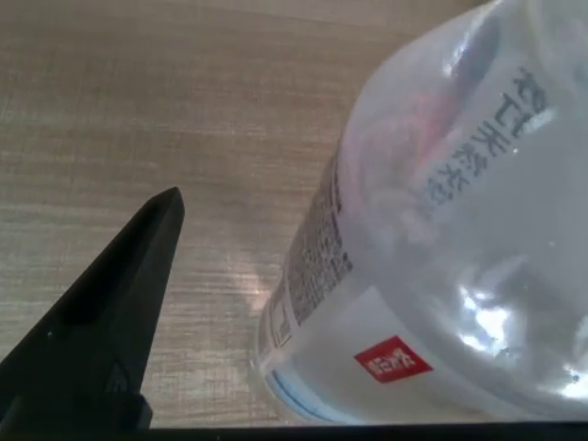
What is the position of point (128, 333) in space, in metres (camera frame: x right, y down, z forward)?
(-0.034, 0.024, 0.083)

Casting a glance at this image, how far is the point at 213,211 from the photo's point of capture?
21.3cm

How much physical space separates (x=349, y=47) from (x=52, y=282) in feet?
0.81

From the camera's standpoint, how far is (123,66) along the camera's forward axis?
244mm

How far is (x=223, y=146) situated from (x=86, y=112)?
3.06 inches

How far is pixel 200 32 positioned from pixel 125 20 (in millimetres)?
48

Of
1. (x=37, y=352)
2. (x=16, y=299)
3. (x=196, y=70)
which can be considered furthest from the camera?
(x=196, y=70)

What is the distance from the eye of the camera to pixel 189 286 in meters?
0.19

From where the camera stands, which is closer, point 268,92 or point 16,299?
point 16,299

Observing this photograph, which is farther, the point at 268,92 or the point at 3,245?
the point at 268,92

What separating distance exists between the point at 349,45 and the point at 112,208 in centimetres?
20.8

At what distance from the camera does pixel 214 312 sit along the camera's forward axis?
0.621 ft

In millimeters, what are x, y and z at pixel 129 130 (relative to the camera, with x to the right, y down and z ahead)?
(-92, -51, 225)

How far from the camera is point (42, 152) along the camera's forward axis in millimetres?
208

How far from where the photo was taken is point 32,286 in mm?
179

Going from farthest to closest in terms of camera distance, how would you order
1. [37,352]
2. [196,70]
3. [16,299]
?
[196,70] > [16,299] > [37,352]

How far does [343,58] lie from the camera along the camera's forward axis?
0.29 m

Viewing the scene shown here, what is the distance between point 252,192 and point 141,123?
3.00 inches

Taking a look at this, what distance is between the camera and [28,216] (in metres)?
0.19

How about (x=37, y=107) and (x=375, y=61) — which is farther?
(x=375, y=61)

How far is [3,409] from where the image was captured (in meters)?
0.06

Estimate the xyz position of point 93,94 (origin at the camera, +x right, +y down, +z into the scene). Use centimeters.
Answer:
(-11.5, -7.2, 23.1)

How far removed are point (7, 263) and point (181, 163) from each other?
93mm
